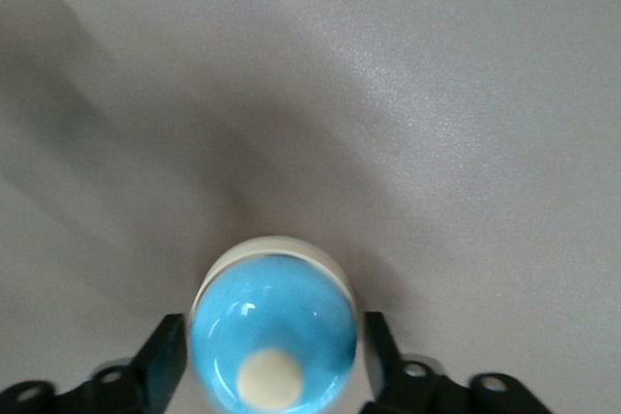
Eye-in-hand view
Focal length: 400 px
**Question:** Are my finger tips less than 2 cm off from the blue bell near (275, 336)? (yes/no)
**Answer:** No.

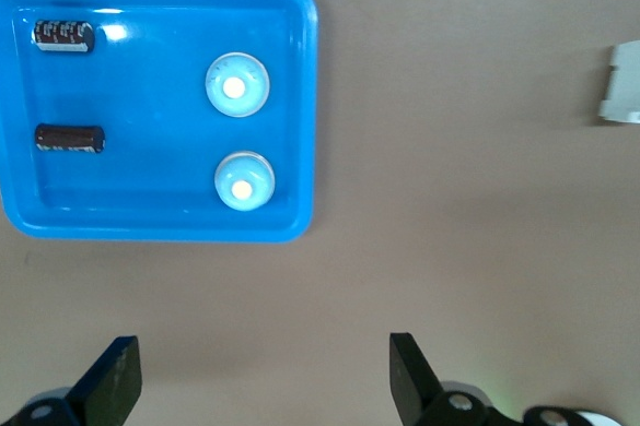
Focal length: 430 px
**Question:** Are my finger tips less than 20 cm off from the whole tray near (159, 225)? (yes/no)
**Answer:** No.

